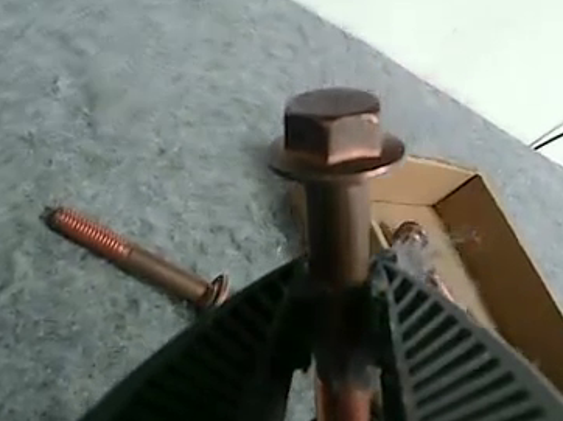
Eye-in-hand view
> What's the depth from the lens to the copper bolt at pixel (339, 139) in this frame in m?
0.098
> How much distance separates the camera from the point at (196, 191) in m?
0.314
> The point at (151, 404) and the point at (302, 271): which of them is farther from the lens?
point at (302, 271)
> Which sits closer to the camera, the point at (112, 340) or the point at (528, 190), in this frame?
point at (112, 340)
